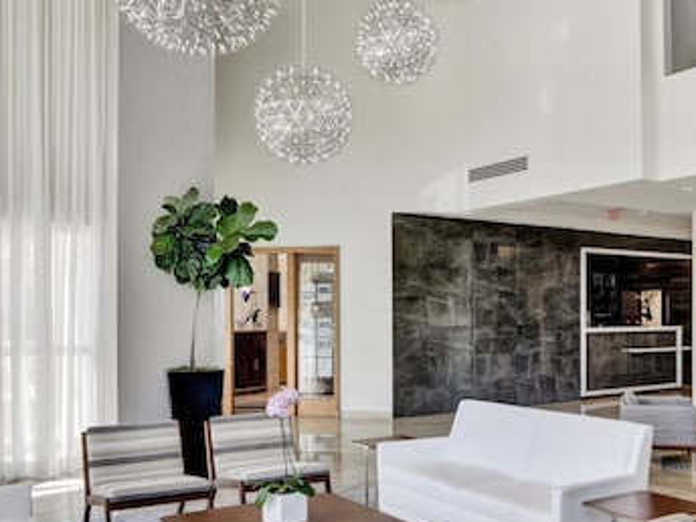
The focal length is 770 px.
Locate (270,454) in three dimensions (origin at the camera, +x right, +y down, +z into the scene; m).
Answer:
(-0.58, 1.47, 5.84)

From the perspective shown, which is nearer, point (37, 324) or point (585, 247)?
point (37, 324)

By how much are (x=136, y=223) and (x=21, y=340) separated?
151 cm

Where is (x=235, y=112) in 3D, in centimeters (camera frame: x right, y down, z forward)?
(-156, -210, 1151)

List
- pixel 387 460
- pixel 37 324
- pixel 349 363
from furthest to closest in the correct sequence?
pixel 349 363
pixel 37 324
pixel 387 460

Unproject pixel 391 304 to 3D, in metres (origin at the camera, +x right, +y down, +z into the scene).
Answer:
(0.64, 0.63, 10.94)

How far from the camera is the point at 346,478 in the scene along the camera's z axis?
7.04m

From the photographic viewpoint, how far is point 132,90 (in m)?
7.87

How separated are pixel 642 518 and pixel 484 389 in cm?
806

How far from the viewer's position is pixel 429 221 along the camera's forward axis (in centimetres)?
1126

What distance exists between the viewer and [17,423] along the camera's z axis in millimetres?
7126

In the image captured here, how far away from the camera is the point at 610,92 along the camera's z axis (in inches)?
328

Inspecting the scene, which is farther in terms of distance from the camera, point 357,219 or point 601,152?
point 357,219

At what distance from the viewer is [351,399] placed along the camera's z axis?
11040 mm

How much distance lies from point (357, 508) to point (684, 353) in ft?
38.1

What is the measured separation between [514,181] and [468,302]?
2338mm

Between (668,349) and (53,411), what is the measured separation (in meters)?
10.7

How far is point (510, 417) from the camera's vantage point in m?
5.20

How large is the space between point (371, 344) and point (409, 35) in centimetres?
614

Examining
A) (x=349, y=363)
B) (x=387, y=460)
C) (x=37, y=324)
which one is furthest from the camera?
(x=349, y=363)

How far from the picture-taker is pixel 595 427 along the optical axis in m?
4.54

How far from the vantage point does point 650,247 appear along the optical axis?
13.5 meters

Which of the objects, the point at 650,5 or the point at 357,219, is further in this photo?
the point at 357,219
